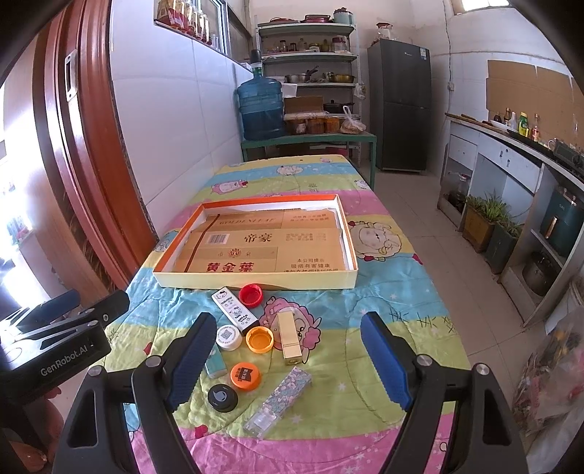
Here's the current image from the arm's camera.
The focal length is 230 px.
Input: Which is at a greater distance from the camera, the floral lighter at (279, 400) or the shallow cardboard tray at (256, 281)?
Output: Farther: the shallow cardboard tray
Input: How far is the surface at (229, 220) to the white cap at (229, 337)? Use inches.
Output: Around 11 inches.
Input: How far is the gold lighter at (289, 339) to the cartoon-print quilt at (383, 291)? Use inches.
Output: About 6 inches, straight-line.
Input: How far is the orange-black cap at (245, 375) from where the picture was taken? Use inches.
Output: Roughly 8 inches.
Input: What's the distance from my viewpoint to the gold lighter at (289, 339)? Use inches.
Output: Approximately 9 inches.
Input: Report the depth value at the black cap at (222, 398). Use inches.
Output: Roughly 7 inches from the viewpoint.
Input: The white cap at (229, 337) vs the white cartoon lighter at (235, 306), which is nearer the lens?
Output: The white cap is closest.
